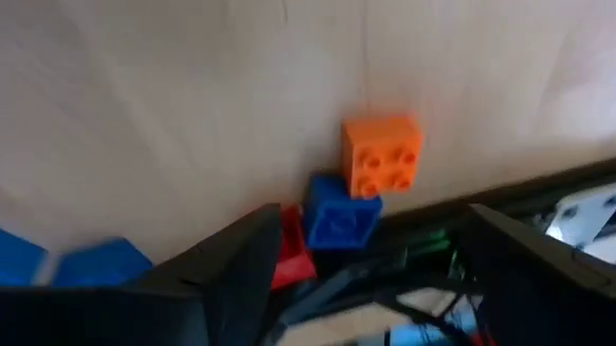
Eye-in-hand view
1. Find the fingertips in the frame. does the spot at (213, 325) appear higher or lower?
lower
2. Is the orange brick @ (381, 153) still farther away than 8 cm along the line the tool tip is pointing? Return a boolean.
false
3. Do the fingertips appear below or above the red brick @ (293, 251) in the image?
above
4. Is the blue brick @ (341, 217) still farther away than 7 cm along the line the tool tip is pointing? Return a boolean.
false
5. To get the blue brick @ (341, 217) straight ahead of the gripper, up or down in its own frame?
down
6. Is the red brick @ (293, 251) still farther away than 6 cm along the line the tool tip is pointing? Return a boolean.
false
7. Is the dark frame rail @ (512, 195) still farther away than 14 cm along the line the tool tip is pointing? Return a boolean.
false
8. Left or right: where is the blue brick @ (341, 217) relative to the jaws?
left
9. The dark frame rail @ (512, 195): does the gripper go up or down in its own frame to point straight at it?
down
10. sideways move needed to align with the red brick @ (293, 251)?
left by 1.3 in
